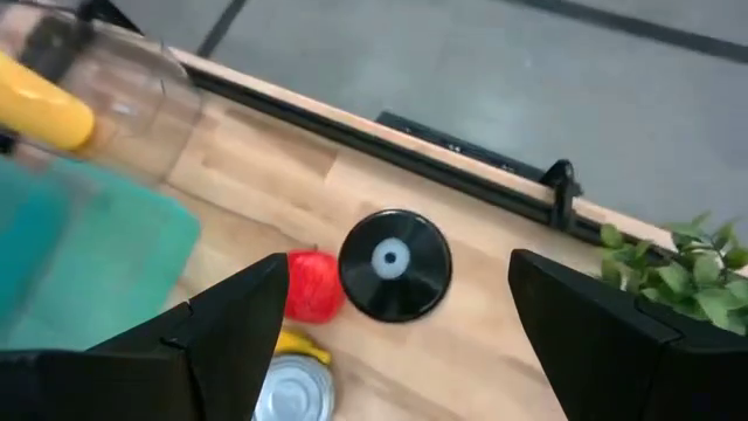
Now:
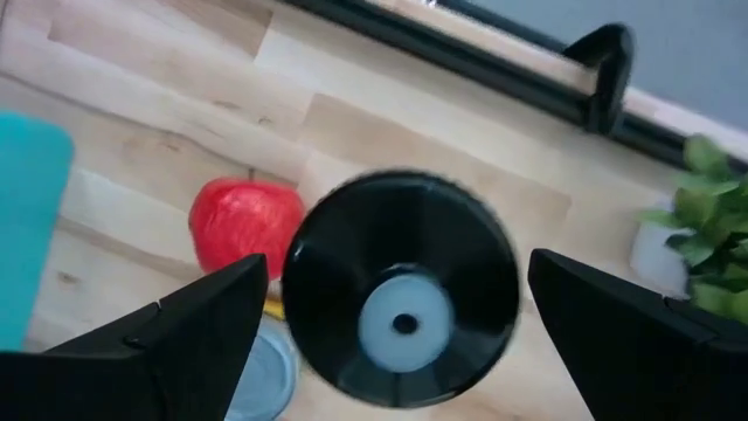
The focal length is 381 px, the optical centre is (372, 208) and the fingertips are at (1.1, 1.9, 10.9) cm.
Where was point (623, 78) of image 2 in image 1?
[571, 193]
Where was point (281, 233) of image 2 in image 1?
[332, 284]
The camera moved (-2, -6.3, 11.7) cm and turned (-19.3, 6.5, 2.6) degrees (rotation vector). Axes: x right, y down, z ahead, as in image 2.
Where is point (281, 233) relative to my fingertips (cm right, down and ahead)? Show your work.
In image 1: (332, 284)
Lens distortion: small
Corrected for the turn = (332, 284) rotated by (19.3, -6.5, -2.6) degrees = (288, 157)
Disparity in y = 157 - 233 = -76 px
Pixels from centre = 157 - 208 = -51 px
Depth = (focal length * move down - pixels from centre * move ahead) / disparity = (381 * (-6.3) - (-51) * 11.7) / (-76) = (-2400.3 - (-596.7)) / (-76) = -1803.6 / (-76) = 23.7 cm
Right of the camera = (x - centre x) * depth / focal length = (281 - 372) * 23.7 / 381 = -5.7 cm
Down from the camera = (y - centre y) * depth / focal length = (233 - 208) * 23.7 / 381 = 1.6 cm
Offset = (right, down, depth) - fingertips = (-5.7, 1.6, 23.7) - (1.1, 1.9, 10.9) = (-6.8, -0.3, 12.8) cm
If I closed now, would that point be between the fingertips? no
